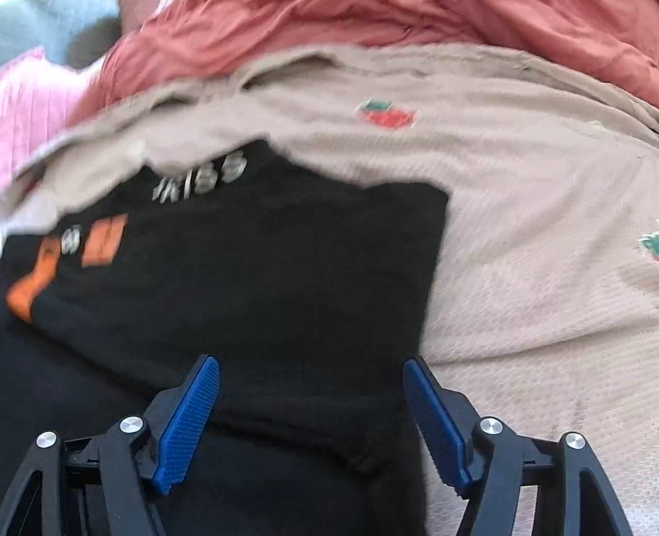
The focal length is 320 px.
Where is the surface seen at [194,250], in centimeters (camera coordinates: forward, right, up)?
(19.3, -8.7, 1.2)

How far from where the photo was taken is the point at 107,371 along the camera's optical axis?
0.142 metres

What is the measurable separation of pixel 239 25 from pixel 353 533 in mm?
557

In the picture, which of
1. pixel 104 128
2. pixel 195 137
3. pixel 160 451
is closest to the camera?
pixel 160 451

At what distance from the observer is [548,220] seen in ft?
0.589

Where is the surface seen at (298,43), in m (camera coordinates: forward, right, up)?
(0.383, -0.040, 0.332)

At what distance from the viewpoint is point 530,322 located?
0.141m

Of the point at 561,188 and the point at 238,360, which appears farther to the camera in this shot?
the point at 561,188

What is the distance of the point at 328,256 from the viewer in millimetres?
178

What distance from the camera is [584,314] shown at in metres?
0.134

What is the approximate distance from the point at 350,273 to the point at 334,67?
325 mm

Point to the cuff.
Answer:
[31, 291]

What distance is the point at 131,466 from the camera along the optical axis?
0.051 m

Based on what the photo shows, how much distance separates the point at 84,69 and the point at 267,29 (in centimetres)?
77.4

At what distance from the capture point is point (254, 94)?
36.3 cm

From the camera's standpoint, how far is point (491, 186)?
0.677 ft

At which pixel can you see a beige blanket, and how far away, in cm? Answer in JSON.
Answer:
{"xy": [547, 198], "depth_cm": 19.2}

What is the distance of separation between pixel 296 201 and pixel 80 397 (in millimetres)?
189

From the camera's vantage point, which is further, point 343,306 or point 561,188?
point 561,188
